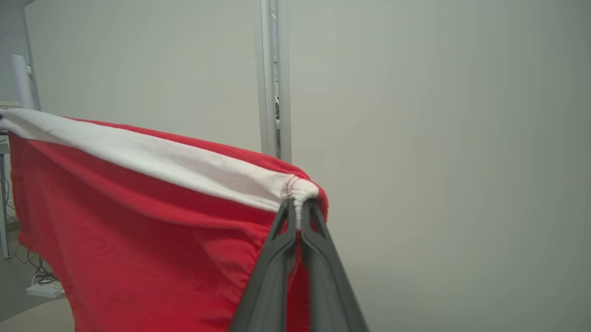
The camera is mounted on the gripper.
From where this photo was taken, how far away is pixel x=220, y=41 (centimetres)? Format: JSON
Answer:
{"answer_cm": 57.0}
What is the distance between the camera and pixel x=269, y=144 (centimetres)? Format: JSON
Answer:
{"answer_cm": 58.2}
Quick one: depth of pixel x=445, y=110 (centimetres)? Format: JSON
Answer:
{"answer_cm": 42.4}
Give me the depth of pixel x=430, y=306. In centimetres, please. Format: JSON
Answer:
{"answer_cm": 49.2}
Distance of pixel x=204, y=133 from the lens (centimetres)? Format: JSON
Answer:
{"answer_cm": 63.8}
